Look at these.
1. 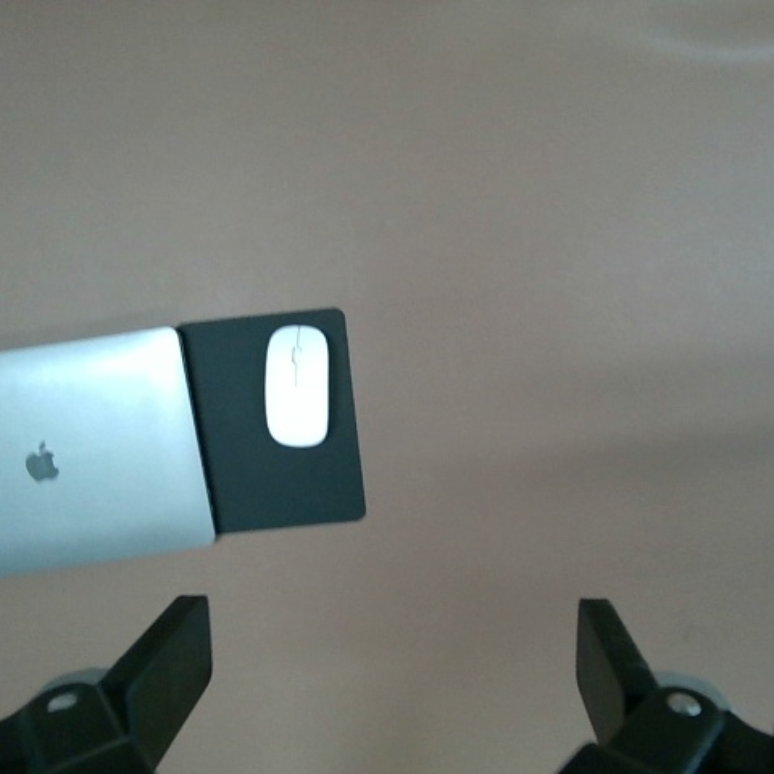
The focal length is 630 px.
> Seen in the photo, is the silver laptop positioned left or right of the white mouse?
left
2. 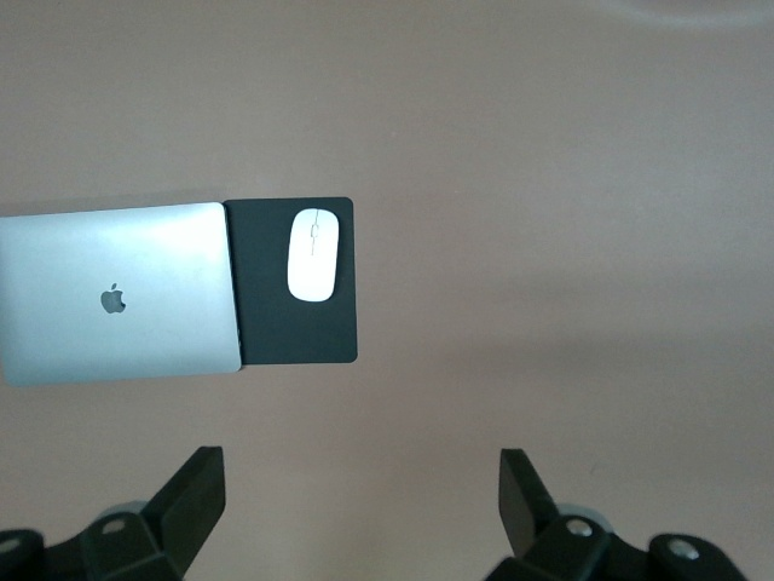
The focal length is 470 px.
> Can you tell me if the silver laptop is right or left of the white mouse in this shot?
left
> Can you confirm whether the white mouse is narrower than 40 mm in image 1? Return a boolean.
False
